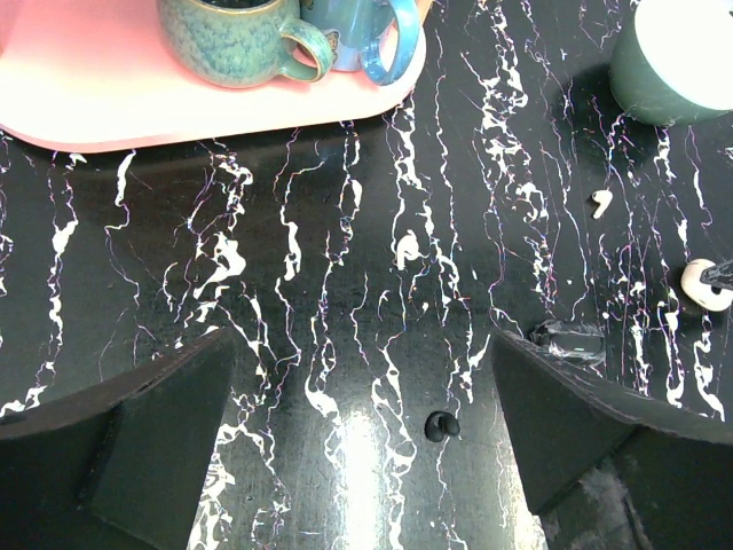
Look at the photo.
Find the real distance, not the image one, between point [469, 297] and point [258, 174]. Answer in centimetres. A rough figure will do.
approx. 22 cm
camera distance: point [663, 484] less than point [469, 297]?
yes
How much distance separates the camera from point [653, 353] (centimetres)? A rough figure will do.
approx. 44 cm
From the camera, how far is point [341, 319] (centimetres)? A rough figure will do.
approx. 38 cm
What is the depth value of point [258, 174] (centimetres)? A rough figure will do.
approx. 40 cm
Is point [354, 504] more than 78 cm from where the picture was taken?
no
